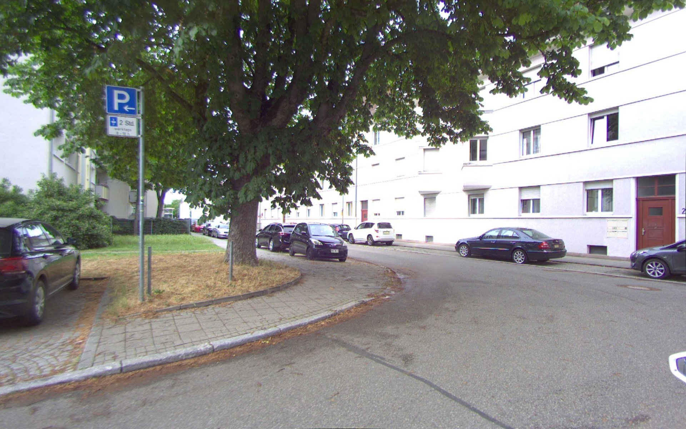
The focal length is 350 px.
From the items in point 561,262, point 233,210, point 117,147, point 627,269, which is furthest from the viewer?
point 561,262

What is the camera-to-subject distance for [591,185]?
52.6 feet

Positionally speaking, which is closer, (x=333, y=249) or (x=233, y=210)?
(x=233, y=210)

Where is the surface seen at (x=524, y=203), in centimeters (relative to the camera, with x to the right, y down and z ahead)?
(984, -69, 1931)

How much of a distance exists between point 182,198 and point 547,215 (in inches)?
656

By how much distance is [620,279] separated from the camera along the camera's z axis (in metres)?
9.58

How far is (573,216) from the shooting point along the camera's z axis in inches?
651

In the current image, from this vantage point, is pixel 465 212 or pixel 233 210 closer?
pixel 233 210

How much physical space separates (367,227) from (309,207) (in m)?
19.1

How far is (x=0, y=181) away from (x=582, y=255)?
2544 cm

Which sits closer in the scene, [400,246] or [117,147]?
[117,147]

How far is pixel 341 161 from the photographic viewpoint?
40.0 feet

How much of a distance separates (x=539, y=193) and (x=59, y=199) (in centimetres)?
2203

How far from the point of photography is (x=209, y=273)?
717cm

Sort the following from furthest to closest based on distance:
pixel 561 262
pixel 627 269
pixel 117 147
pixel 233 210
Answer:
1. pixel 561 262
2. pixel 627 269
3. pixel 117 147
4. pixel 233 210

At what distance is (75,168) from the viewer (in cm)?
2400

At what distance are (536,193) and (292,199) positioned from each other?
1439cm

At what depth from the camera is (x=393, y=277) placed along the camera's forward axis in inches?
381

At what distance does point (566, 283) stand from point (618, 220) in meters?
8.62

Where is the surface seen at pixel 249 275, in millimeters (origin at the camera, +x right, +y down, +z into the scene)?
(-2001, 1153, 7294)

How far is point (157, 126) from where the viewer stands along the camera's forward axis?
36.3ft

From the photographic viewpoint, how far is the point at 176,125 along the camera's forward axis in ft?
33.2

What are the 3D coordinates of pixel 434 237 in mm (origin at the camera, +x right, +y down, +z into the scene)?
(6133, 1351, 24336)
